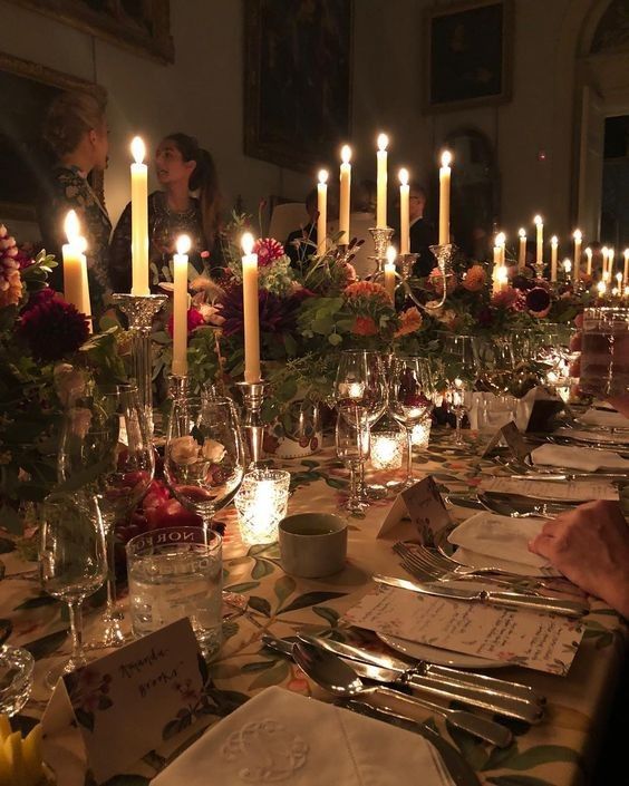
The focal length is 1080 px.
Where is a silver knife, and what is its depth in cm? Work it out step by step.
Location: (429, 687)
Endpoints: (262, 640), (541, 718)
Size in pixels = sqrt((541 - 262)^2 + (718 - 640)^2) = 290 px
Physical size ≈ 19.9 cm
Distance = focal length * physical size / size in pixels = 1080 * 19.9 / 290 = 74.1 cm
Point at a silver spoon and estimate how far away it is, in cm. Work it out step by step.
Location: (355, 687)
Endpoints: (292, 656), (511, 740)
Size in pixels = sqrt((511 - 292)^2 + (740 - 656)^2) = 235 px
Physical size ≈ 16.4 cm
Distance = focal length * physical size / size in pixels = 1080 * 16.4 / 235 = 75.4 cm
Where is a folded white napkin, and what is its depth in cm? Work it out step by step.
Location: (303, 749)
Endpoints: (154, 778), (437, 754)
Size in pixels = sqrt((437 - 154)^2 + (778 - 754)^2) = 284 px
Physical size ≈ 17.8 cm
Distance = focal length * physical size / size in pixels = 1080 * 17.8 / 284 = 67.7 cm
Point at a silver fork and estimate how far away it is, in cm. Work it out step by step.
Location: (447, 570)
Endpoints: (394, 550), (538, 593)
Size in pixels = sqrt((538 - 394)^2 + (593 - 550)^2) = 150 px
Physical size ≈ 13.4 cm
Distance = focal length * physical size / size in pixels = 1080 * 13.4 / 150 = 96.5 cm
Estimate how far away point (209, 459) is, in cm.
89.5
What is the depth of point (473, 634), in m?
0.814
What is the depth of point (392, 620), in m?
0.838
